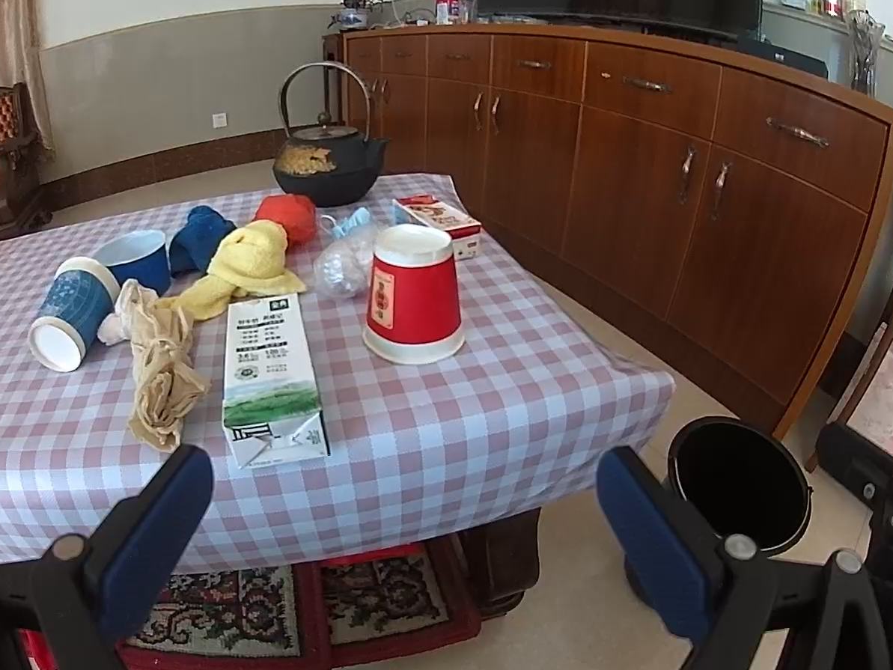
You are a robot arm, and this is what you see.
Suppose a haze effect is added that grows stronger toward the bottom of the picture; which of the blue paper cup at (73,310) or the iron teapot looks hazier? The blue paper cup.
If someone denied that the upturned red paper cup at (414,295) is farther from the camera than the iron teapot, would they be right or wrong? Right.
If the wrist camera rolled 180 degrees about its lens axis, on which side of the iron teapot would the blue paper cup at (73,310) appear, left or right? Right.
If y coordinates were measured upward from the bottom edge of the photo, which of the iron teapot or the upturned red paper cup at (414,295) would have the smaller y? The upturned red paper cup.
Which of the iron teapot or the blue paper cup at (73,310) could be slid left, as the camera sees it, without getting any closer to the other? The blue paper cup.
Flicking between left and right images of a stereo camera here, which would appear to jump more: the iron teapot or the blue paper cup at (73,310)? The blue paper cup.
